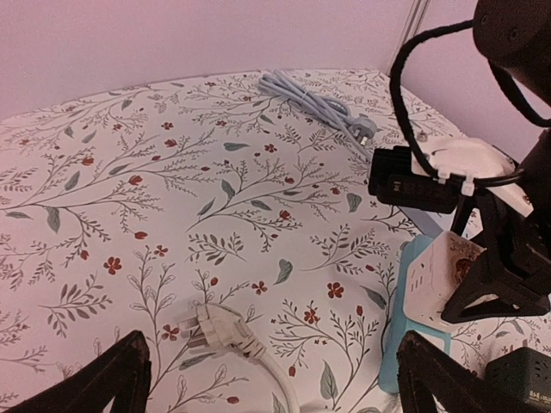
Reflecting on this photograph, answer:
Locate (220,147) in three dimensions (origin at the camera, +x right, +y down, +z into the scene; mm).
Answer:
(-65, -68, 358)

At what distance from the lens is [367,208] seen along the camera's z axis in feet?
1.092

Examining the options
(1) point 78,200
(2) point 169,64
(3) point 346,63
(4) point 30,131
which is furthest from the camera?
(3) point 346,63

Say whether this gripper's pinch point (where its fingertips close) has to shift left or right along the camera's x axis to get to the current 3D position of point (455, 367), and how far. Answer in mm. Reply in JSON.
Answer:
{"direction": "right", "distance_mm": 52}

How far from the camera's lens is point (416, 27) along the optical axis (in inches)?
24.65

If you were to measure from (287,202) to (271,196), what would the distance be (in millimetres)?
18

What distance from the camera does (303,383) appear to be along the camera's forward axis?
19.2 centimetres

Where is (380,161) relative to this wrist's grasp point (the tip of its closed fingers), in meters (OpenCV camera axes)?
(0.061, -0.076, 0.068)

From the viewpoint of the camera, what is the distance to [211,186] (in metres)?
0.311

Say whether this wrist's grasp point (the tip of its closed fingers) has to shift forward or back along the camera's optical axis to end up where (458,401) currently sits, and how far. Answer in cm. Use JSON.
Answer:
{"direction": "back", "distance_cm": 3.9}

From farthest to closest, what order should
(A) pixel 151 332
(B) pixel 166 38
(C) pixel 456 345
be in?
(B) pixel 166 38
(C) pixel 456 345
(A) pixel 151 332

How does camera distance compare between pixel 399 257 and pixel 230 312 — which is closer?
pixel 230 312

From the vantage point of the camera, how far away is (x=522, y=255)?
108 millimetres

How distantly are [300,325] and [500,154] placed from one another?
19.2 centimetres

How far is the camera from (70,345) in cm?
17.1

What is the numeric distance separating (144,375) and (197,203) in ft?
0.707

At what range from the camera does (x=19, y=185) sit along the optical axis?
254 mm

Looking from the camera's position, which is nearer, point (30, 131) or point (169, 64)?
point (30, 131)

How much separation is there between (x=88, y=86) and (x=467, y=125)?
32.36 inches

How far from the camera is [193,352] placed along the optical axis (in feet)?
0.636

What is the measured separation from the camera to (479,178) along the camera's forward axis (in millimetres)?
122

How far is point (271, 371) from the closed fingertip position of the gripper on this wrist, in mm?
126

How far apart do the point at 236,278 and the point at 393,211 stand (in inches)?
8.29

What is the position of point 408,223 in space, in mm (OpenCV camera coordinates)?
(164, 26, 331)

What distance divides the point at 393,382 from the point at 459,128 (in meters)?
0.684

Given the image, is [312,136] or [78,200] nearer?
[78,200]

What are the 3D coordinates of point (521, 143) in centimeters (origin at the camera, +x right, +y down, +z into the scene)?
(57.3, -13.5, 50.1)
